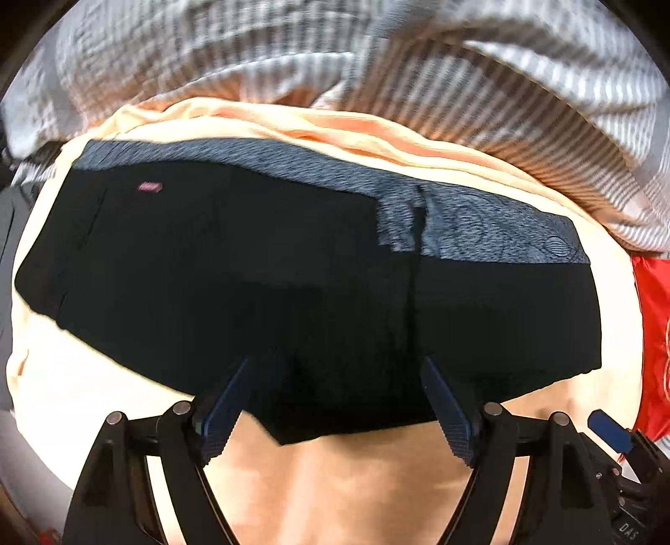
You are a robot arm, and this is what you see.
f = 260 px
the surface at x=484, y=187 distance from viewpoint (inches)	8.6
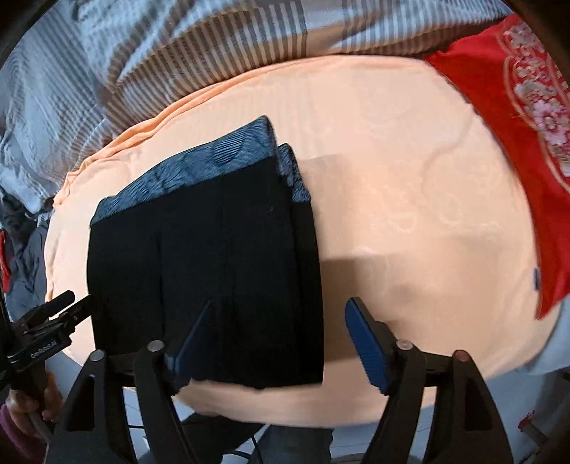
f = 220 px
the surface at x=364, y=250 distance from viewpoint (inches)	8.0
